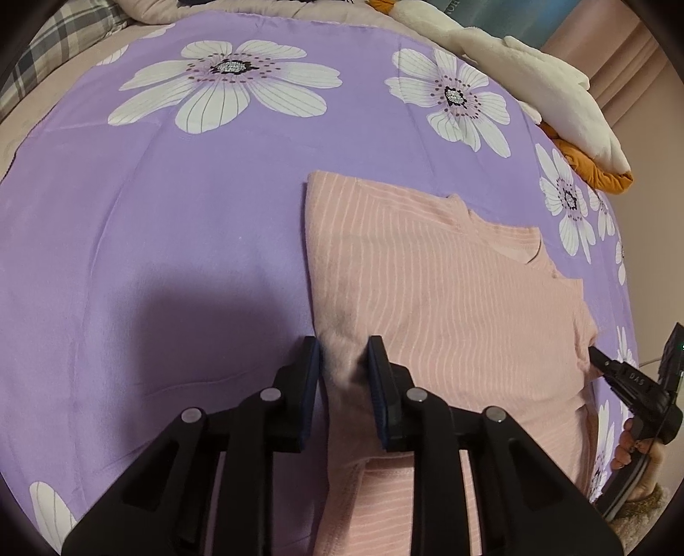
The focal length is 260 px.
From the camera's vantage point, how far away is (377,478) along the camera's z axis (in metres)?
0.095

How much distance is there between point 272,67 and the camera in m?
0.213

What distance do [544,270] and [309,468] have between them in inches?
10.51

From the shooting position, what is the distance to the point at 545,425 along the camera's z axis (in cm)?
14.3

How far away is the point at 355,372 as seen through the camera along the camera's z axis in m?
0.106

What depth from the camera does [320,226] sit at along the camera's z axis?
13.5 centimetres

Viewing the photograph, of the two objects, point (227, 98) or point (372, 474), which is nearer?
point (372, 474)

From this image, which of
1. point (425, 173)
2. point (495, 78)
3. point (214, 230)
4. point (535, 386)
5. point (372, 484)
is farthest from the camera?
point (495, 78)

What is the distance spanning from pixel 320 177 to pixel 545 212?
35.7 cm

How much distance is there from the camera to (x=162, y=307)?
0.324 feet

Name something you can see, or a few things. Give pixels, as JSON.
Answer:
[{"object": "white plush cover", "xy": [535, 73]}, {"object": "orange cloth", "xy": [599, 171]}, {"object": "plaid pillow", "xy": [56, 51]}]

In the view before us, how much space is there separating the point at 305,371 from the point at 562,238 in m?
0.429

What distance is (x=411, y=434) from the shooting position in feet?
0.215

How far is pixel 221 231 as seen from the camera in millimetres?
124

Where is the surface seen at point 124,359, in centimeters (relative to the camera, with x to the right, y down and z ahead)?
(-9.7, 3.5, 8.2)

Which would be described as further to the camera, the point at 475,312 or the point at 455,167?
the point at 455,167

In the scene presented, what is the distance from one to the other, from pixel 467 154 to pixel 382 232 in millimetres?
210

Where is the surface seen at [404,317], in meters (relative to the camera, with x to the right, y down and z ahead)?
(0.031, 0.019, 0.129)
